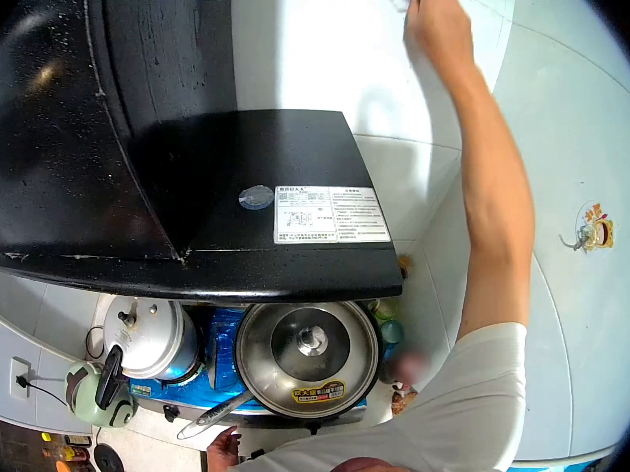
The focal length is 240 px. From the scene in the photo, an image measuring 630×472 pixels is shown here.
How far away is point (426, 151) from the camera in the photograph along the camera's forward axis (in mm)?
406

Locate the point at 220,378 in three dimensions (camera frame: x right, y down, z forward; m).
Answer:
(-0.251, 0.386, 0.537)

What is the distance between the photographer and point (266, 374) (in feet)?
1.54

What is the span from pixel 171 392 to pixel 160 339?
0.845ft

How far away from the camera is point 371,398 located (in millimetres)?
629

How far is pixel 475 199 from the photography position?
0.23 m

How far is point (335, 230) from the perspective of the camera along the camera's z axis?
0.18 m

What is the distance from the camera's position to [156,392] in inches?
18.40

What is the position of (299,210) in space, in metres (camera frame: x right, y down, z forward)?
(-0.012, -0.020, 0.191)

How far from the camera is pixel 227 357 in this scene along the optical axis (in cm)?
57.8

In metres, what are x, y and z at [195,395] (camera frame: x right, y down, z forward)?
(-0.323, 0.438, 0.495)

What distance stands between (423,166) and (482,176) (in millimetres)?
238

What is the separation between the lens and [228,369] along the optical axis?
1.830 ft

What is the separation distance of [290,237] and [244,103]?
24.4 cm

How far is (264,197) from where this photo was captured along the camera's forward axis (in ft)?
0.65
